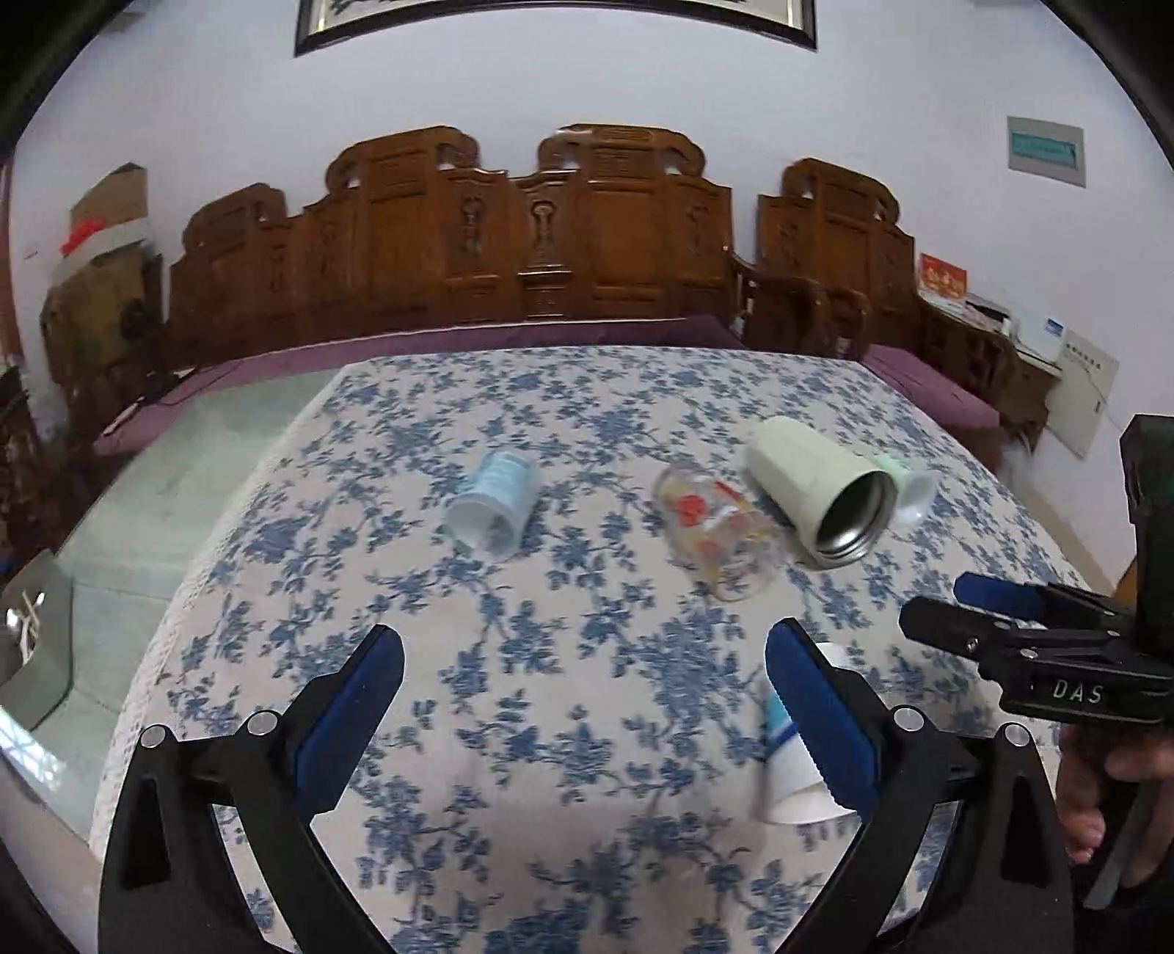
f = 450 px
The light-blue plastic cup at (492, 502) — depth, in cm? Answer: Roughly 31.2 centimetres
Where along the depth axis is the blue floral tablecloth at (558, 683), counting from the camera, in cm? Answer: Roughly 25.4 centimetres
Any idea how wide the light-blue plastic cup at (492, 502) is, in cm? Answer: Roughly 5.6 centimetres
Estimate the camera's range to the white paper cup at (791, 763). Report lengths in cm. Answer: Roughly 19.1 centimetres
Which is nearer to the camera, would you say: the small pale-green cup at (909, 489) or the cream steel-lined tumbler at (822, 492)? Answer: The cream steel-lined tumbler
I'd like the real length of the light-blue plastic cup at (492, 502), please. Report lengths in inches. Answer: Roughly 3.3 inches
